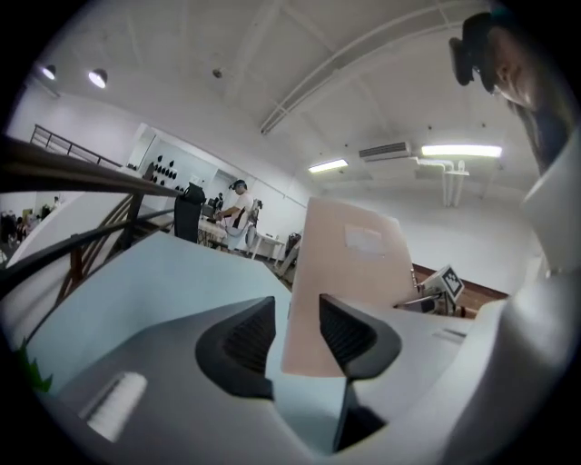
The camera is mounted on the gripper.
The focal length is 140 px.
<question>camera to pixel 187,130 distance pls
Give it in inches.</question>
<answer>Pixel 187,130 sits about 92.9 inches away.</answer>
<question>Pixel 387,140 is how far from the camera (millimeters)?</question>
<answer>The depth is 2032 millimeters.</answer>
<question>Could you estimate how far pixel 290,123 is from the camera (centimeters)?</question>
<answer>Depth: 275.2 centimeters.</answer>
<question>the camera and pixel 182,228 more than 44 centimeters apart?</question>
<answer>Yes.</answer>
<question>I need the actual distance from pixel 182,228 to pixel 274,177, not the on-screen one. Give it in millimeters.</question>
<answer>Around 3206 millimeters.</answer>
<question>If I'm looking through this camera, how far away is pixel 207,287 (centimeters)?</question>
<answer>I'd say 44.4 centimeters.</answer>
